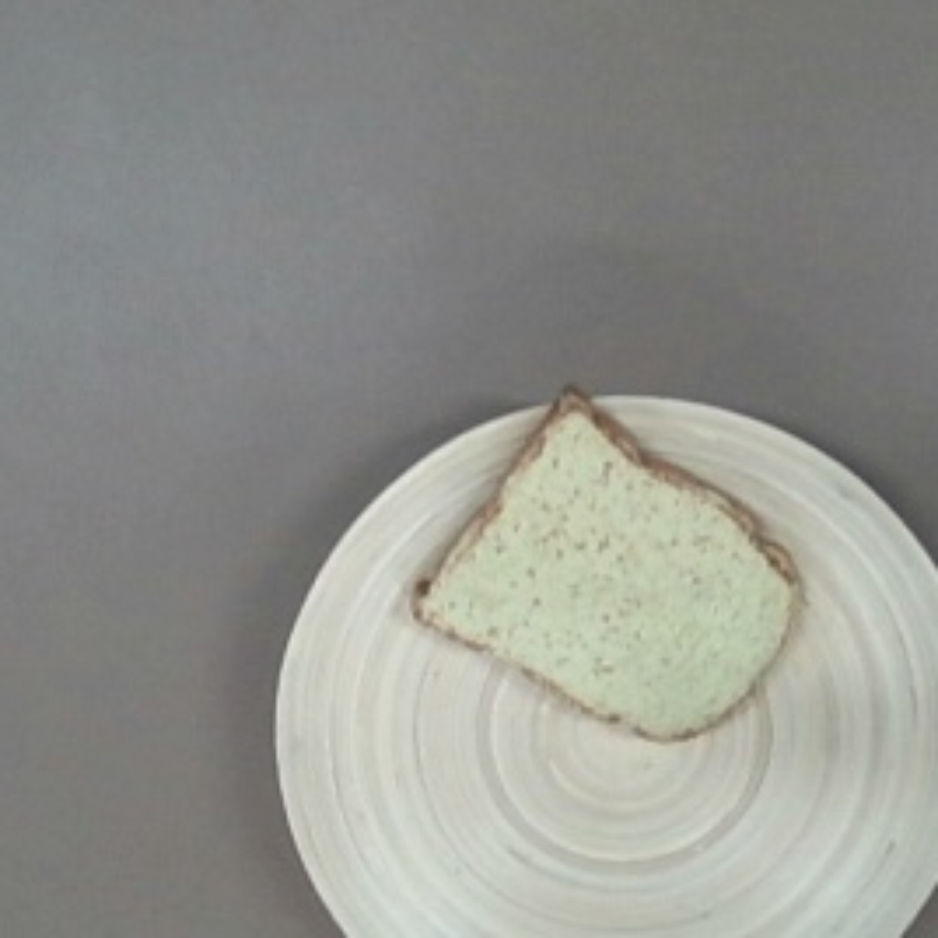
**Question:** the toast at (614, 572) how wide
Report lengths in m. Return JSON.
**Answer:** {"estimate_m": 0.141}

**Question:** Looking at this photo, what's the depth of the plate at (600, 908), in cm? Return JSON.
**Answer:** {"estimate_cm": 62.9}

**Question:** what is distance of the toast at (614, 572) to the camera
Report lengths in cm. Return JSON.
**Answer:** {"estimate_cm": 56.4}

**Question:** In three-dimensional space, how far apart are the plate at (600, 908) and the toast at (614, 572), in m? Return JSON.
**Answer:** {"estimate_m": 0.164}

